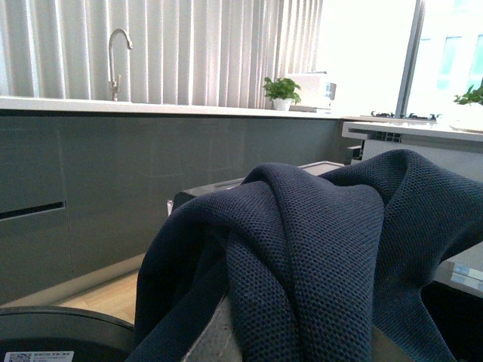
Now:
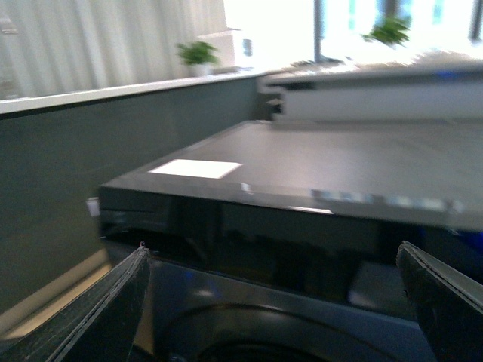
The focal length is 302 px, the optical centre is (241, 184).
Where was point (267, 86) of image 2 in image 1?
[348, 130]
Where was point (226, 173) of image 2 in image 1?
hidden
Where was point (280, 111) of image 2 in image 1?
[360, 158]
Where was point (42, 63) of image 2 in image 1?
[145, 75]
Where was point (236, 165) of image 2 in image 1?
hidden
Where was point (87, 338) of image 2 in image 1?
on the gripper
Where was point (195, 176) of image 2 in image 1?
hidden
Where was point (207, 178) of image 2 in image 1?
hidden
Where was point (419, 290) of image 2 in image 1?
on the gripper
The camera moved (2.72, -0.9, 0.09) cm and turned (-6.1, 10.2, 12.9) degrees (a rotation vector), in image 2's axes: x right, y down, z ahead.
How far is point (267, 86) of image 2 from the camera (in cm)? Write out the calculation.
Match in image 1: (348, 130)
Lens distortion: small
Without the rotation = (348, 130) rotated by (6.1, -10.2, -12.9) degrees = (275, 83)
Disparity in x = 275 − 267 = 8 px, too small to triangulate
Estimated depth ≈ 81.8 cm
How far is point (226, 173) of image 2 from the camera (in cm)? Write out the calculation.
Match in image 1: hidden, so can't triangulate
Estimated depth ≈ 45.2 cm
